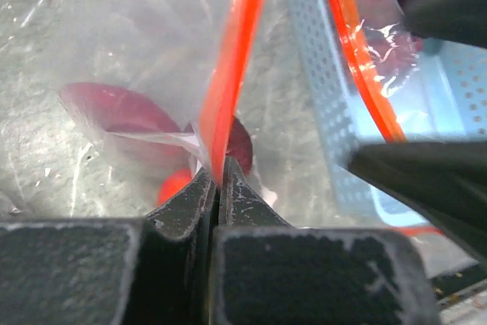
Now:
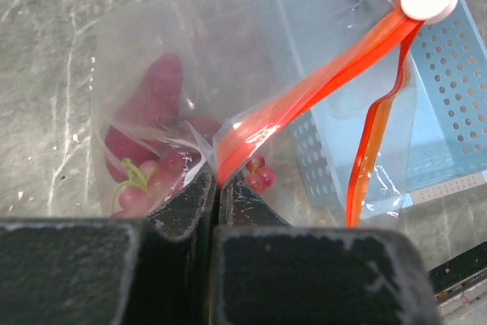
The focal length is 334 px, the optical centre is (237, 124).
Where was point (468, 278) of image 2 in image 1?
[480, 284]
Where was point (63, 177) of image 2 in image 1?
[89, 157]
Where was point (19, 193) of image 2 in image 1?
[47, 170]
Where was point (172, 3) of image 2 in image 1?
out of view
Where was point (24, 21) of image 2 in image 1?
[59, 6]
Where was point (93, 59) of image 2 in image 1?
[122, 46]
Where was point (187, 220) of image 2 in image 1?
on the gripper
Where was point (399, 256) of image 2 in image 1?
on the gripper
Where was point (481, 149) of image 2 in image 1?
out of view
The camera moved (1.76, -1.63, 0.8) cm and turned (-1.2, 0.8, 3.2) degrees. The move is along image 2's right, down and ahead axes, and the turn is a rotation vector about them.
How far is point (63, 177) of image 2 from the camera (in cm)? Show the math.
Same point in image 1: (89, 157)
Lens distortion: small
Without the rotation = (89, 157) rotated by (1.2, -0.8, -3.2) degrees = (86, 159)
Parallax in x = 86 − 63 = 23 px
Pixels from centre = 86 − 237 = -151 px
Depth = (focal length × move right − pixels from centre × move ahead) / parallax = (334 × 1.76 − (-151) × 0.8) / 23 = (587.84 − (-120.8)) / 23 = 708.64 / 23 = 30.8 cm
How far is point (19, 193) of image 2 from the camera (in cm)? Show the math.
Same point in image 1: (47, 170)
Lens distortion: small
Without the rotation = (47, 170) rotated by (1.2, -0.8, -3.2) degrees = (44, 174)
Parallax in x = 44 − 19 = 25 px
Pixels from centre = 44 − 237 = -193 px
Depth = (focal length × move right − pixels from centre × move ahead) / parallax = (334 × 1.76 − (-193) × 0.8) / 25 = (587.84 − (-154.4)) / 25 = 742.24 / 25 = 29.7 cm
